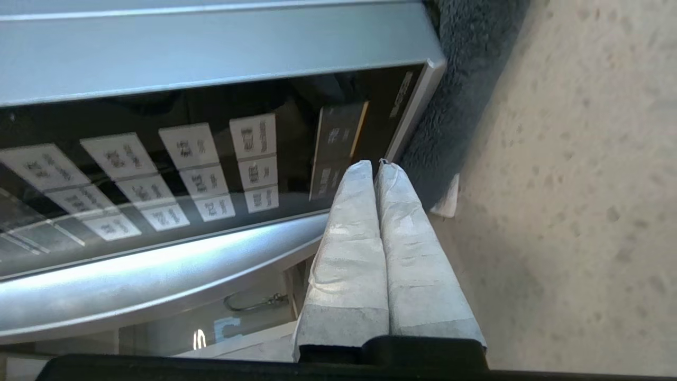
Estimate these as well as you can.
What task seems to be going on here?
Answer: Operating an appliance's controls
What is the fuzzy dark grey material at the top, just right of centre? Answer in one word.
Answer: Fabric
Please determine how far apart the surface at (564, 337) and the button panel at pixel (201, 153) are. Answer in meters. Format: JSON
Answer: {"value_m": 0.135}
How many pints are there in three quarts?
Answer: There are six pints in three quarts.
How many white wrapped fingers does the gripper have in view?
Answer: There are two white wrapped fingers in view.
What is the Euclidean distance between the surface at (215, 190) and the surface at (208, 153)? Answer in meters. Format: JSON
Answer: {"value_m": 0.025}
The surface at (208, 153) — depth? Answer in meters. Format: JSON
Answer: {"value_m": 0.116}
